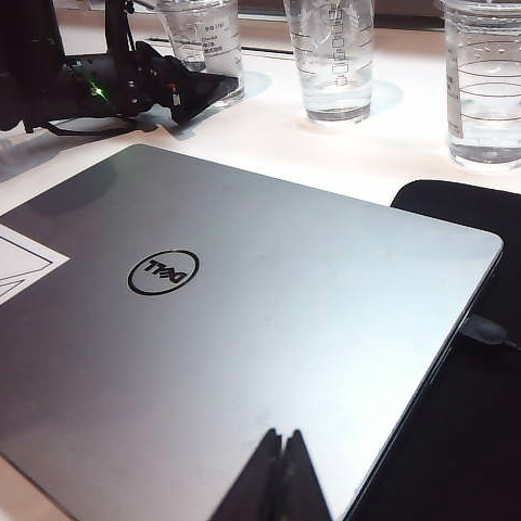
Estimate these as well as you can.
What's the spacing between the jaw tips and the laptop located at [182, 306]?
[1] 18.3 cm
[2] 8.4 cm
[1]
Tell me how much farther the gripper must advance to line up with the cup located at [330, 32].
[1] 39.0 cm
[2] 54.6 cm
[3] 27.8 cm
[1]
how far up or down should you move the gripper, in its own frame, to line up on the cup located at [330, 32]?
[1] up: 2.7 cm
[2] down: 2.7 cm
[1]
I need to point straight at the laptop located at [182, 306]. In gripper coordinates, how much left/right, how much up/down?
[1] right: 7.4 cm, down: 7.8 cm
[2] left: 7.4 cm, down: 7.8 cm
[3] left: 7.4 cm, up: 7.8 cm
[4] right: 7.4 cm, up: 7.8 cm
[2]
